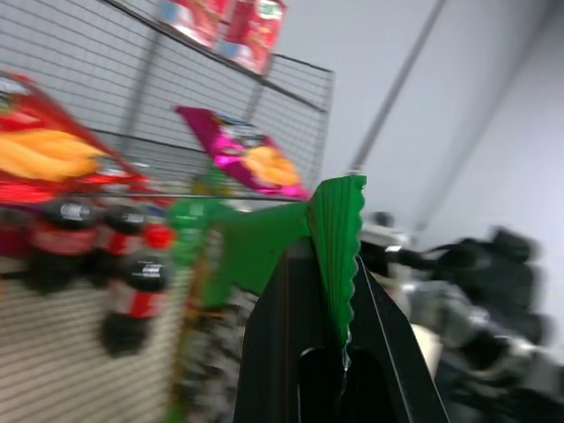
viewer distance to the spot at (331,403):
6 cm
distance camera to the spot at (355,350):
6 cm
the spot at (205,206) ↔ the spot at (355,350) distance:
48 cm
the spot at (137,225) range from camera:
43 cm
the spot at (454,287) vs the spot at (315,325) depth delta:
30 cm
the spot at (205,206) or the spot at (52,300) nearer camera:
the spot at (52,300)
